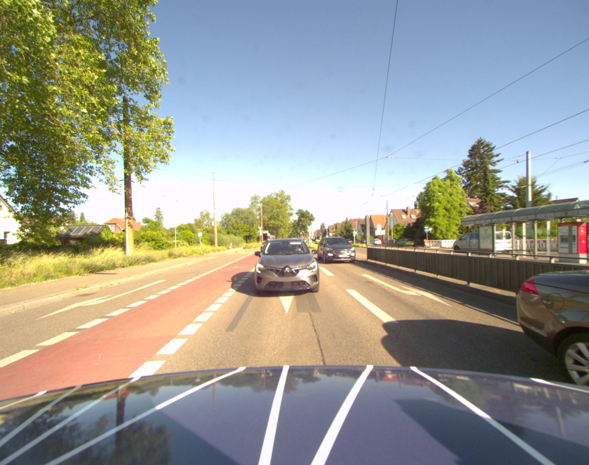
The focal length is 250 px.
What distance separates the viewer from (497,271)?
601 centimetres

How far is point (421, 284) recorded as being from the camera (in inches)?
330

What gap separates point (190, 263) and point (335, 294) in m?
12.8

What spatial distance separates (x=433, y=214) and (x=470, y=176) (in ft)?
145

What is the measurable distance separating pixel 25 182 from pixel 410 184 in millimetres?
37554

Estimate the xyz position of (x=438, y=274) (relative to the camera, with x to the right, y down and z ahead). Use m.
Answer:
(4.69, 1.40, 8.22)

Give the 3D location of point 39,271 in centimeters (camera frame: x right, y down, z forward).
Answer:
(-1000, 156, 935)

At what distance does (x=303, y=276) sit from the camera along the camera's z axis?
639cm

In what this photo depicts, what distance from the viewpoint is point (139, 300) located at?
23.0 ft

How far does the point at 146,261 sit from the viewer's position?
1498cm

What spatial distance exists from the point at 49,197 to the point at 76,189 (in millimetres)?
1220

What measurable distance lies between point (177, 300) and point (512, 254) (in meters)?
19.5

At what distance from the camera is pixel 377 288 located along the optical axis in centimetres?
800

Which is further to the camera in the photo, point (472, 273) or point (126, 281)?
point (126, 281)

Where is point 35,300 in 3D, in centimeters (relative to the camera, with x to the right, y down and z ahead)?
(-752, 198, 688)

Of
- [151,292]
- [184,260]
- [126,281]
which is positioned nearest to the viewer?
[151,292]

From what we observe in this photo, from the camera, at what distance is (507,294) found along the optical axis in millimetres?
3119

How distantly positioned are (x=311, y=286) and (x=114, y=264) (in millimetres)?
11185

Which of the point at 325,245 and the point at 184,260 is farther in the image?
the point at 184,260

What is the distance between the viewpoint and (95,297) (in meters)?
7.65

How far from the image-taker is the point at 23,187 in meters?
12.5

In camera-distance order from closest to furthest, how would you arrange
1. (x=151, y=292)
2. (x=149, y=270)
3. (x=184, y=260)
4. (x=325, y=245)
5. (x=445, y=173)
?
(x=151, y=292)
(x=149, y=270)
(x=325, y=245)
(x=184, y=260)
(x=445, y=173)

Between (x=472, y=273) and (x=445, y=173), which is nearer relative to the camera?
(x=472, y=273)
